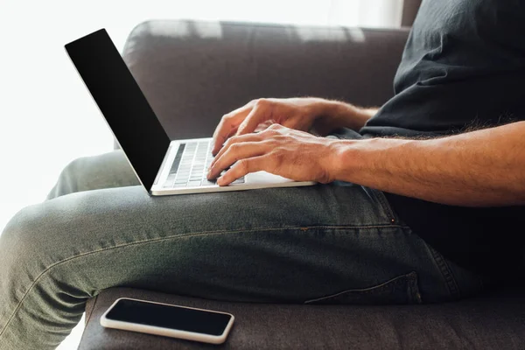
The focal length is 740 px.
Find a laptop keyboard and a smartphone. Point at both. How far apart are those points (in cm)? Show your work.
Laptop keyboard: pixel (192, 166), depth ≈ 102.7 cm
Smartphone: pixel (169, 320), depth ≈ 82.2 cm
Offset in the image plane ≈ 17.3 cm
Depth offset = 102.7 − 82.2 = 20.5 cm
Straight-line distance = √(offset in the image plane² + depth offset²) = √(17.3² + 20.5²) = 26.8 cm
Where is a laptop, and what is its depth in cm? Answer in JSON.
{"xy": [148, 130], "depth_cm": 104.9}
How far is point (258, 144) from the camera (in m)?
0.946
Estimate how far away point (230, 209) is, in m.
0.909
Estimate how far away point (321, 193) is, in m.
0.940
